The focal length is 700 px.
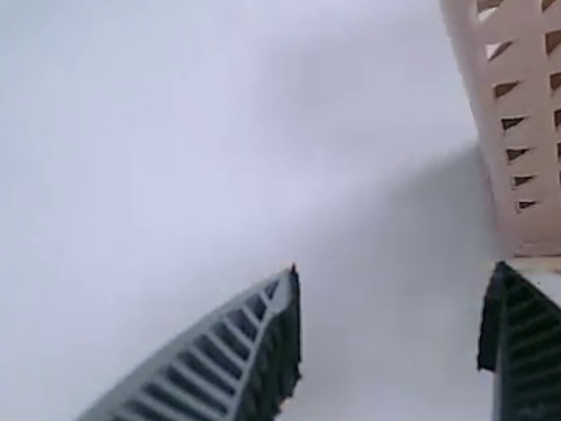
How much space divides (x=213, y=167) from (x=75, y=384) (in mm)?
114

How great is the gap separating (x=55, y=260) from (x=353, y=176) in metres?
0.151

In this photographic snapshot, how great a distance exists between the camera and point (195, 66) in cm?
39.8

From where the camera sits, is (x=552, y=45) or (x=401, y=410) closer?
(x=552, y=45)

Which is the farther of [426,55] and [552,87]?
[426,55]

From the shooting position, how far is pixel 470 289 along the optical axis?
0.262 meters

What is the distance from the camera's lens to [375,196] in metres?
0.302

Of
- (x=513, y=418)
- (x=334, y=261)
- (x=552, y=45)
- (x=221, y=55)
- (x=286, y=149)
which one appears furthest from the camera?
(x=221, y=55)

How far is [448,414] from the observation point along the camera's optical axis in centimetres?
24.1

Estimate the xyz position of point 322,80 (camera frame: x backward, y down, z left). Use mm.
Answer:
(-354, -67, -21)

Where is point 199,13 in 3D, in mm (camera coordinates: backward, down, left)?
(-426, -120, 49)

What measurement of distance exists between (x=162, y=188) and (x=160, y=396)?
0.260m

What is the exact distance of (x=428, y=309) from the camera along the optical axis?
0.867 feet

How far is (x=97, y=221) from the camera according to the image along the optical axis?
0.356 metres

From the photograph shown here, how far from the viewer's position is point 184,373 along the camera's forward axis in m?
0.103

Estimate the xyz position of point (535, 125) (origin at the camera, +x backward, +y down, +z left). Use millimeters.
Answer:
(-197, -25, -74)

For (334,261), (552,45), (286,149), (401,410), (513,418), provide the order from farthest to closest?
(286,149) → (334,261) → (401,410) → (552,45) → (513,418)

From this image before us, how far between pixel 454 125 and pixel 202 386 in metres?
0.233

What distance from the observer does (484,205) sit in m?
0.279

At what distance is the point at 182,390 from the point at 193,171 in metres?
0.257

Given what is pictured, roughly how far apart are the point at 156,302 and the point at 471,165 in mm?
149

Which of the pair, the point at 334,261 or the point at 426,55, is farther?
the point at 426,55

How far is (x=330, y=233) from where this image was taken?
0.300 meters
